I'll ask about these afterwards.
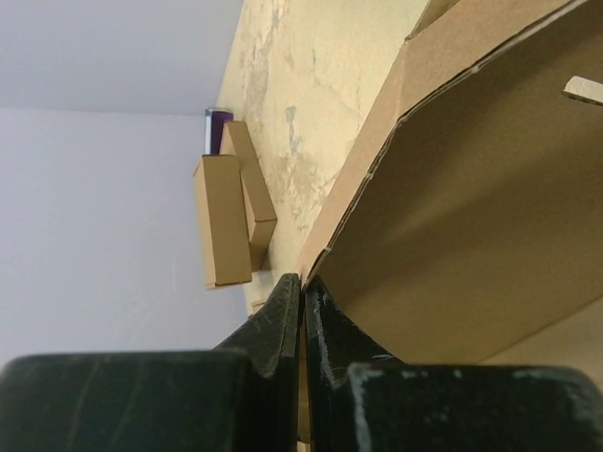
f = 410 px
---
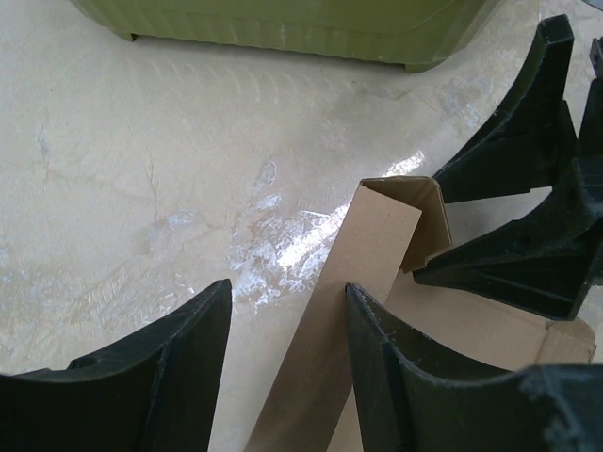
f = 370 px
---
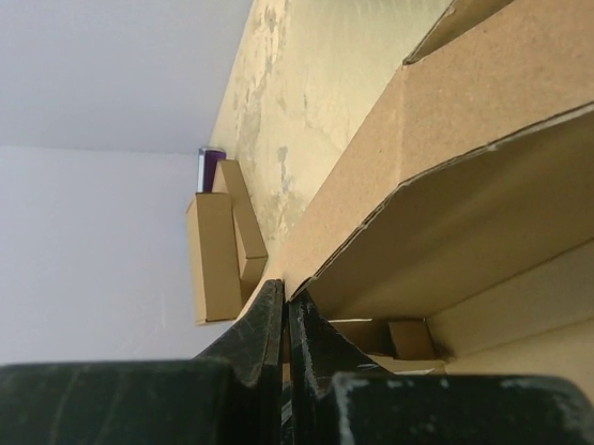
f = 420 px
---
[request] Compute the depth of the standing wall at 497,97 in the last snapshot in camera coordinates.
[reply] Estimated at 8.4 cm.
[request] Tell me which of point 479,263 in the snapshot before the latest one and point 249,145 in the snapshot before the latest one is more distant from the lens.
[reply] Farther: point 249,145 in the snapshot before the latest one
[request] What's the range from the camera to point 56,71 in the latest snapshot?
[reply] Around 64.2 cm.
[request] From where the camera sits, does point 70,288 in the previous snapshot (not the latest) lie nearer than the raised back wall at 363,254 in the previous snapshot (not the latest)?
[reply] No.
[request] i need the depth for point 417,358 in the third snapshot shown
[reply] Estimated at 25.3 cm.
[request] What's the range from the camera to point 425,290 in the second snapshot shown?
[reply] 27.8 cm, roughly.
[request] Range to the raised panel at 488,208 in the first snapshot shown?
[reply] It's roughly 13.6 cm from the lens.
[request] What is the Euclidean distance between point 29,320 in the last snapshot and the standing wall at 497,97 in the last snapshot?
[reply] It comes to 78.2 cm.
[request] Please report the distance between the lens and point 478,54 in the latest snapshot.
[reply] The depth is 9.0 cm.
